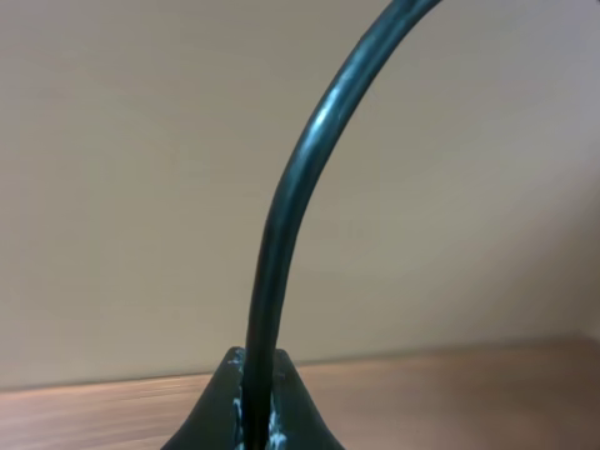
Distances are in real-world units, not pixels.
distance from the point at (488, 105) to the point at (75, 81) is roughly 47.9 cm
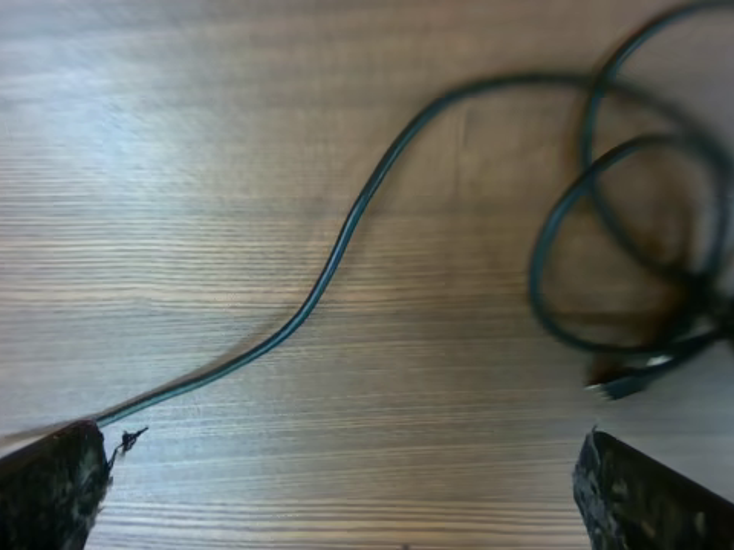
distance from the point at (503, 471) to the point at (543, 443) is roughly 2.8 cm
